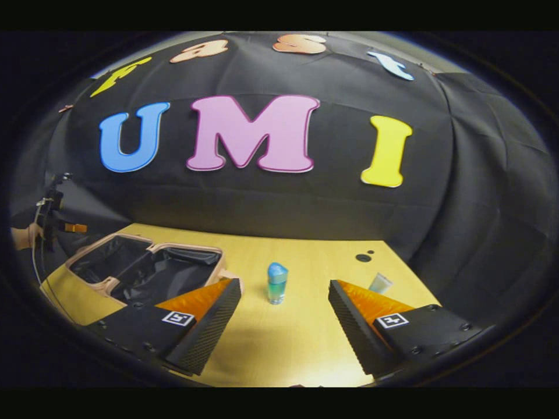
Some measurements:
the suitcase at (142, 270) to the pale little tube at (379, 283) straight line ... 570 mm
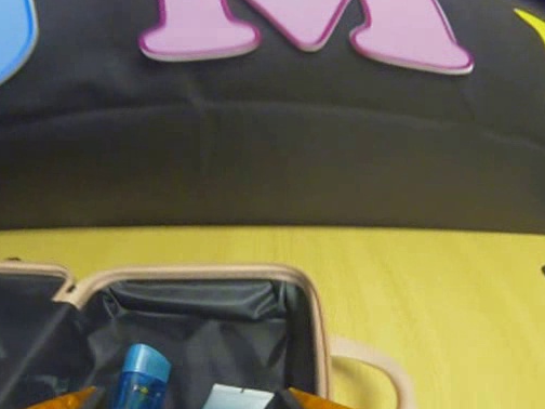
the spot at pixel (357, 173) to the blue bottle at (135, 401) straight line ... 404 mm
